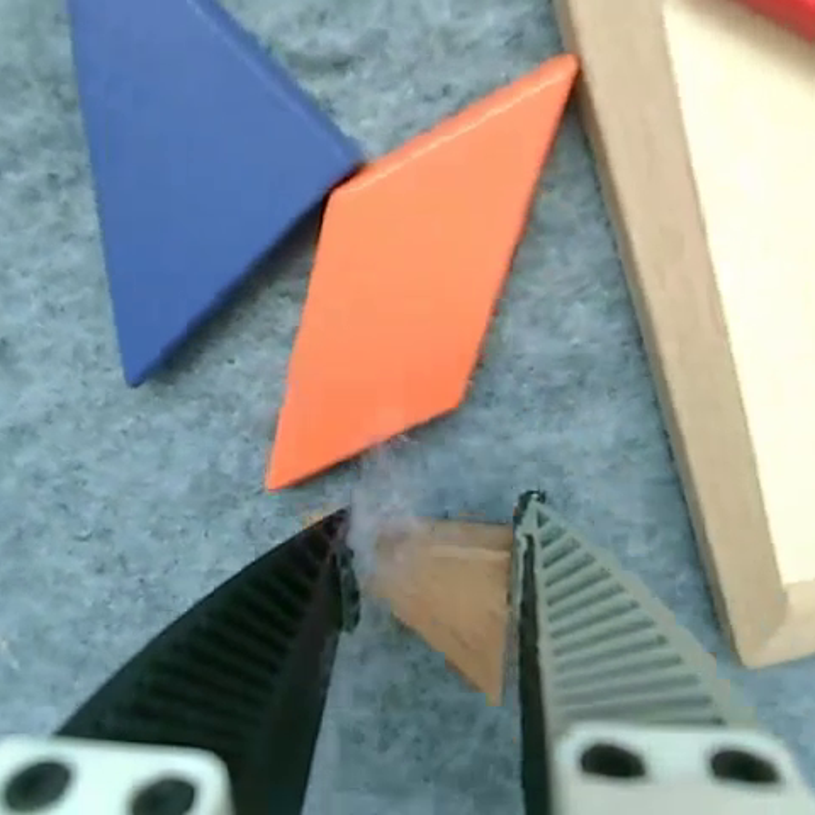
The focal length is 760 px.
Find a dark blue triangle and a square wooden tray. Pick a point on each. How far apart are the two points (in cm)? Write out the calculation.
Dark blue triangle: at (213, 153), depth ≈ 9.4 cm
Square wooden tray: at (775, 182), depth ≈ 10.1 cm
Gap across the image ≈ 7.2 cm
Depth gap = 10.1 - 9.4 = 0.7 cm
Total distance = √(gap across the image² + depth gap²) = √(7.2² + 0.7²) = 7.2 cm
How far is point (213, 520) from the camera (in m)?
0.128
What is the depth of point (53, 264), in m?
0.109
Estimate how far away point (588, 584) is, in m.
0.104
